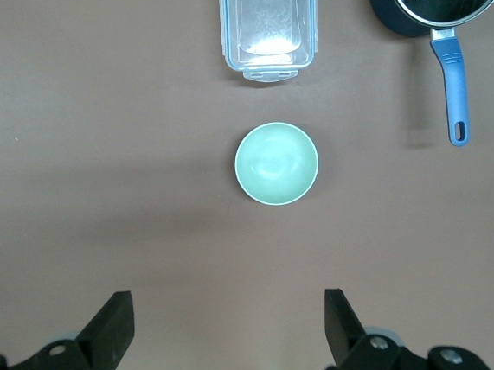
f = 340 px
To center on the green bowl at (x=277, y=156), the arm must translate right.
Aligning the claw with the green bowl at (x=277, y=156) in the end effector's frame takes 60 millimetres to the right and 42 millimetres up.
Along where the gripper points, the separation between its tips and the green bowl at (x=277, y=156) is 425 millimetres.
